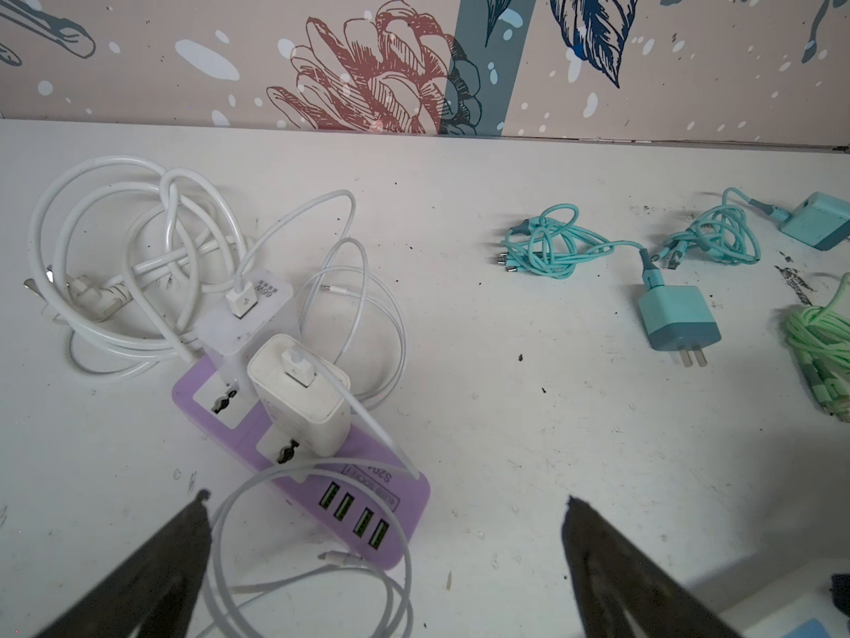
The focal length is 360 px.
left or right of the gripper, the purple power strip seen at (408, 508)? right
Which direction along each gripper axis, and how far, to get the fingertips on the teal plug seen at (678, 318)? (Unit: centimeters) right by 23.1 cm; down by 4.3 cm; forward by 18.5 cm
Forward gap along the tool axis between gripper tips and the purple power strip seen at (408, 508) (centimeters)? about 6.3 cm
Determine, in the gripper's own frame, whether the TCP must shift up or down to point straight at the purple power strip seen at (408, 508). down
